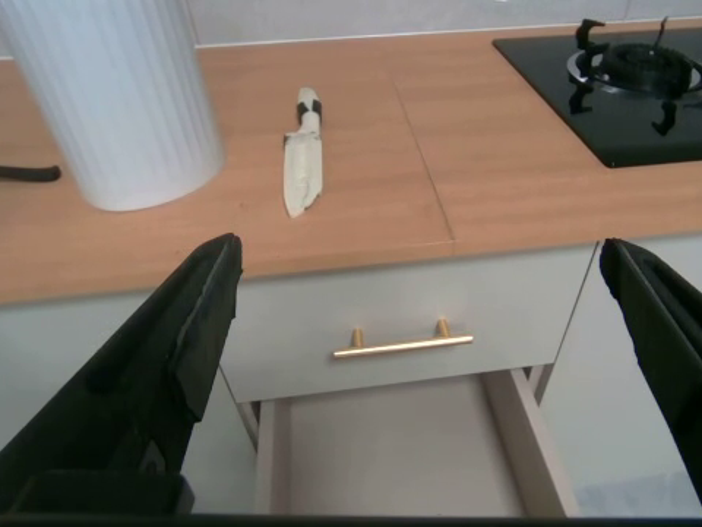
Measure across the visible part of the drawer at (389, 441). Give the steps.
Actual size ≈ 29.8 cm
Edges: (259, 441), (552, 443)
Size in pixels = √((552 − 259)² + (443 − 441)²) = 293 px
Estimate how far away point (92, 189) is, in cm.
39.2
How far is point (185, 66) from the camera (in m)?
0.384
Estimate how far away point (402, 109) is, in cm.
53.3
